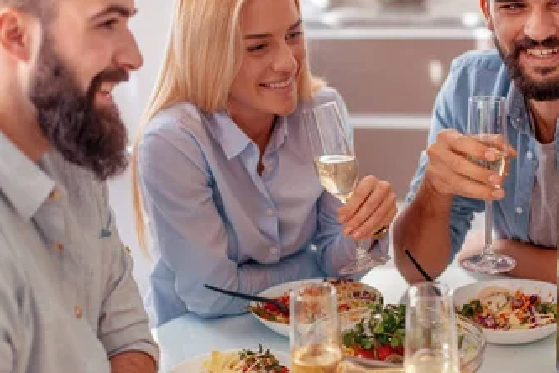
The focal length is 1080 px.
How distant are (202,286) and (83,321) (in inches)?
22.5

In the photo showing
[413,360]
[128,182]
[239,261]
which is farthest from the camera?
[128,182]

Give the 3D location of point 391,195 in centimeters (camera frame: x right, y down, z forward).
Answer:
(23, 2, 219)

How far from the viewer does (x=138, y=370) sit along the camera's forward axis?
179 cm

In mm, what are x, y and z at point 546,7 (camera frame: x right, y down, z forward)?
(564, -379, 2271)

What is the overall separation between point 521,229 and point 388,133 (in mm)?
2590

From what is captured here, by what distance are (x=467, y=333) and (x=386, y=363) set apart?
0.13 m

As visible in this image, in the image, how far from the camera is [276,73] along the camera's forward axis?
247 centimetres

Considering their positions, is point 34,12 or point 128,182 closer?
point 34,12

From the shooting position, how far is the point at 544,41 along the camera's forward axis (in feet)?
7.46

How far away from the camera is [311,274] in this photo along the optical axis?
249 centimetres

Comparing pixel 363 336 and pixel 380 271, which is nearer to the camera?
pixel 363 336

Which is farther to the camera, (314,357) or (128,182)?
(128,182)

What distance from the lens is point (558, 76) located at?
2297 millimetres

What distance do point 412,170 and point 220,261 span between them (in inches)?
111

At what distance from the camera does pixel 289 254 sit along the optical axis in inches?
101

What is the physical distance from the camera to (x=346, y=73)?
500cm

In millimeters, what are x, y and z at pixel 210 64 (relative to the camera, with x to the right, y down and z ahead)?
(-152, -270, 2443)

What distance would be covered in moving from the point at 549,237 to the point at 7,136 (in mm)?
1331

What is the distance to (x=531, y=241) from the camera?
96.4 inches

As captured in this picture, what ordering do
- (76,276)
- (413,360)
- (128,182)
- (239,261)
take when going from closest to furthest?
(413,360), (76,276), (239,261), (128,182)

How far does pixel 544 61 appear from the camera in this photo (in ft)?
7.54

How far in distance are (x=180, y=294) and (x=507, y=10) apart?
0.92 meters
